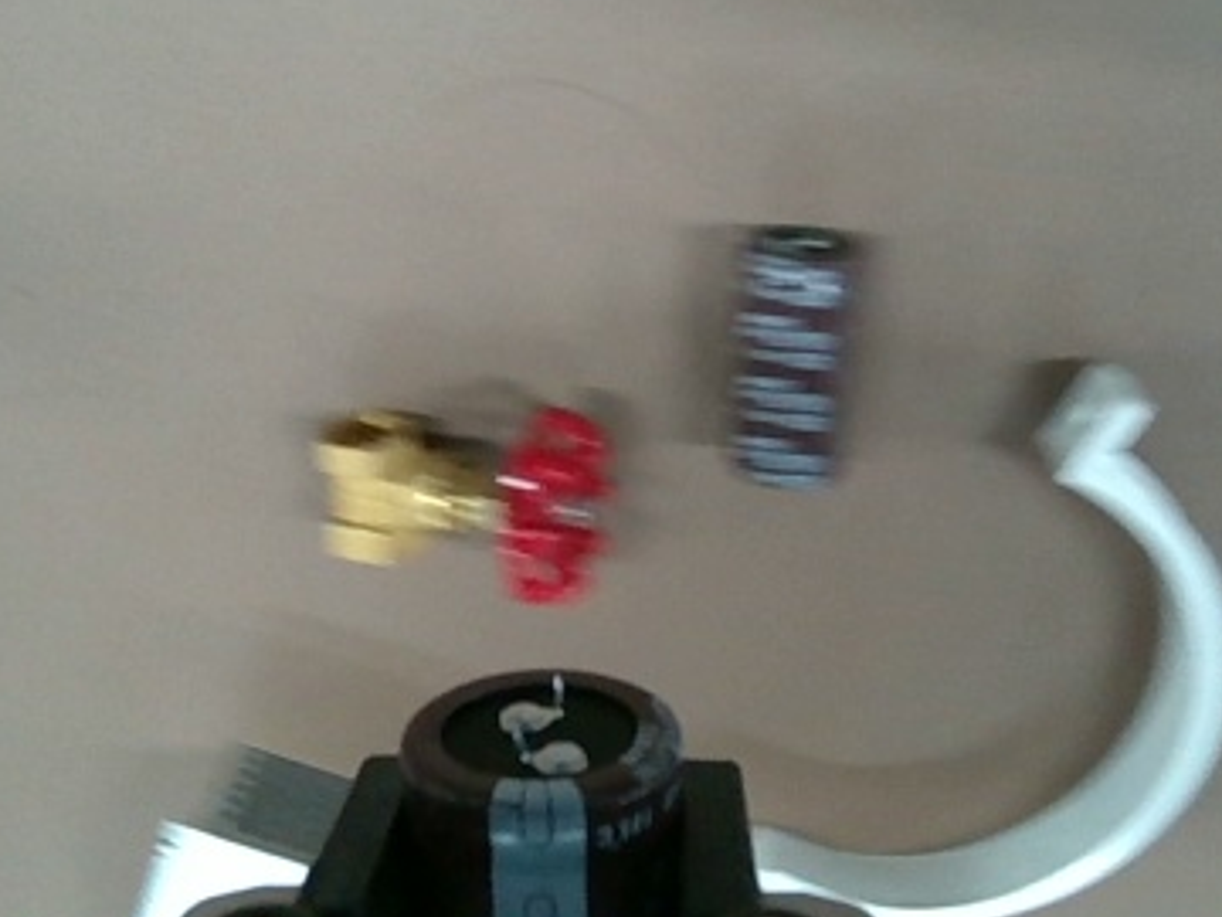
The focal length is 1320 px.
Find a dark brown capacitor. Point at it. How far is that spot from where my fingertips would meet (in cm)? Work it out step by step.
Where the fingertips would meet: at (546, 879), depth ≈ 16.4 cm
Dark brown capacitor: at (795, 266), depth ≈ 31.4 cm
Ahead = object depth - fingertip depth = 31.4 - 16.4 = 15.0 cm
Right of the fingertips ≈ 5.0 cm
Down from the fingertips ≈ -9.0 cm
Straight-line distance = sqrt(ahead^2 + right^2 + down^2) = sqrt(15.0^2 + 5.0^2 + (-9.0)^2) = 18.2 cm
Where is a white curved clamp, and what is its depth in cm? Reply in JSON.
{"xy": [1104, 823], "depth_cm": 37.9}
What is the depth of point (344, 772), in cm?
40.1
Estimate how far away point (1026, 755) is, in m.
0.393
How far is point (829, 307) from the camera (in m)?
0.314
